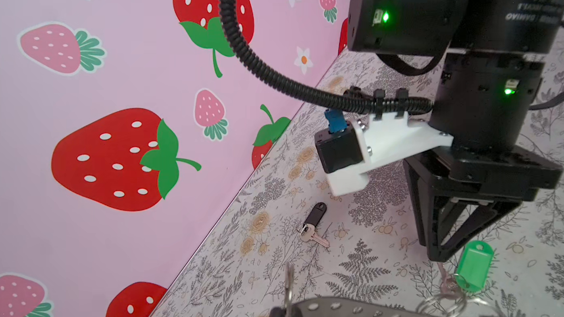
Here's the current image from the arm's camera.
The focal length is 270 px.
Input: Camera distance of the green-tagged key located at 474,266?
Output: 24.9 centimetres, roughly.
